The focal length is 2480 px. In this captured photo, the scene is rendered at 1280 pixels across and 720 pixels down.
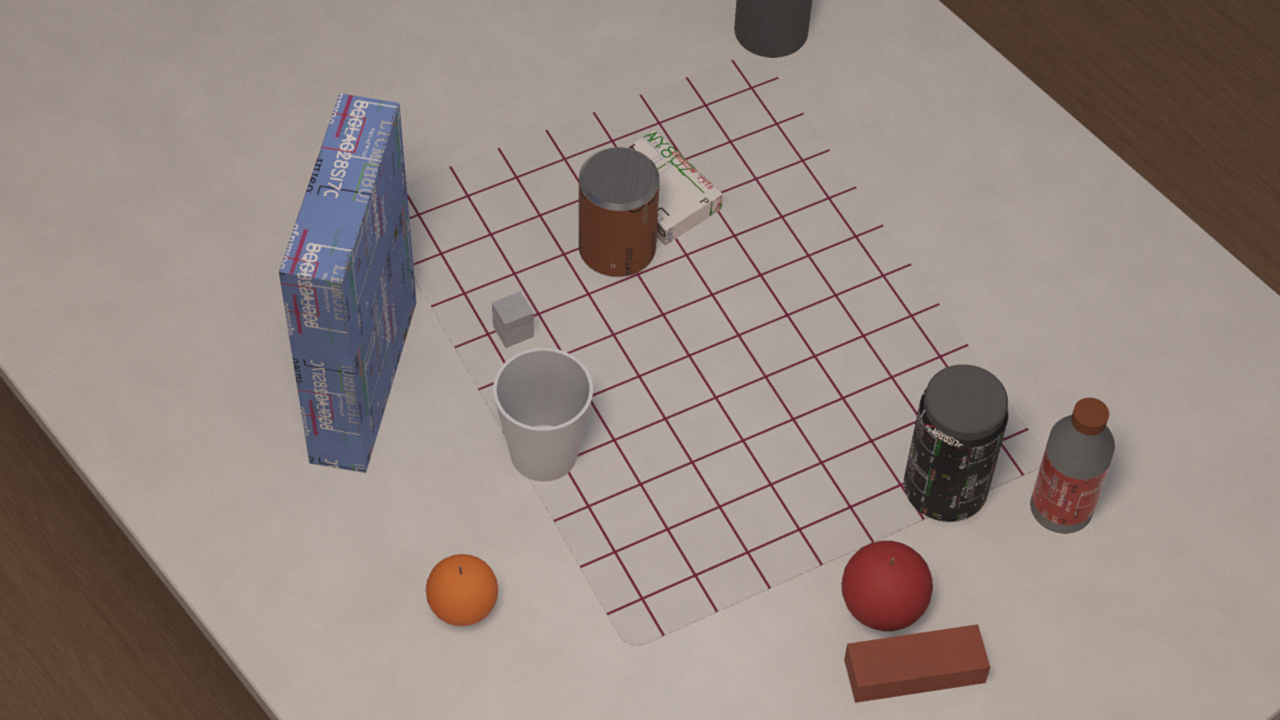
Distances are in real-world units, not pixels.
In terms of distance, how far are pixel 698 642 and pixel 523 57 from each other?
0.680 meters

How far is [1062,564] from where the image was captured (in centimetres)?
217.3

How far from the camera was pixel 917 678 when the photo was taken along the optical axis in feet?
6.803

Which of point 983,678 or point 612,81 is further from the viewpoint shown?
point 612,81

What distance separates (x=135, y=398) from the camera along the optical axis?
7.374 feet

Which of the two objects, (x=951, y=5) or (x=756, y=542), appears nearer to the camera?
(x=756, y=542)

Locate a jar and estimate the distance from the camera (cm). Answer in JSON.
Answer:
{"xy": [956, 443], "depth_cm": 208.6}

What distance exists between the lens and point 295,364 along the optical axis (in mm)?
2083

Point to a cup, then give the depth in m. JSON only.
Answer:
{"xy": [543, 403], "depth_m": 2.213}

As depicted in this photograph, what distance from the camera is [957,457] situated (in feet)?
6.889

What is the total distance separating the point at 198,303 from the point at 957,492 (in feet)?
2.375

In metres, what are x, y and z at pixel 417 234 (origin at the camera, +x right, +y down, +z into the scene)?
(-0.211, -0.119, 2.360)

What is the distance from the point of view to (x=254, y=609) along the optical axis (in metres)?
2.128

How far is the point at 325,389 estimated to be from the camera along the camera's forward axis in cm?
210.6

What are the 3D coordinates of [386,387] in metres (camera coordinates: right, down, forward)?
(-0.228, 0.025, 2.236)

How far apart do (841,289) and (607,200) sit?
0.814 feet

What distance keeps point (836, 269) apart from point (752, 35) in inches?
11.14

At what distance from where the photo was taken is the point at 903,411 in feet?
7.409

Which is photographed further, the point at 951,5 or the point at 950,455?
the point at 951,5
